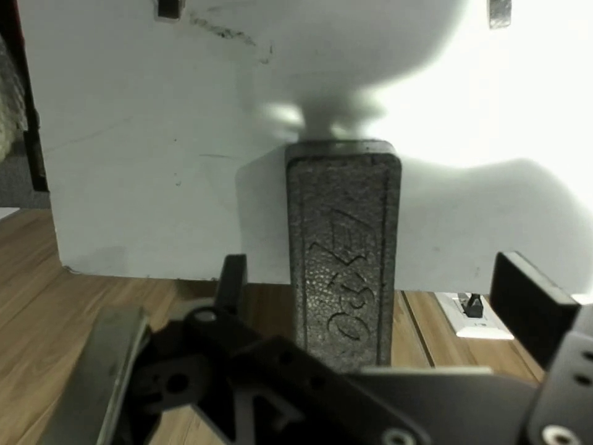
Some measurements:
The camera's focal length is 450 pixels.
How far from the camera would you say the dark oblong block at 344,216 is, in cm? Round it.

20 cm

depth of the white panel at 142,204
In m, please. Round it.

0.24 m

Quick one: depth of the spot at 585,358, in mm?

92 mm

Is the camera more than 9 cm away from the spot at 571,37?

Yes

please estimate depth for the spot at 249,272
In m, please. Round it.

0.24 m

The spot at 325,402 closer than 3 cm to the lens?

No

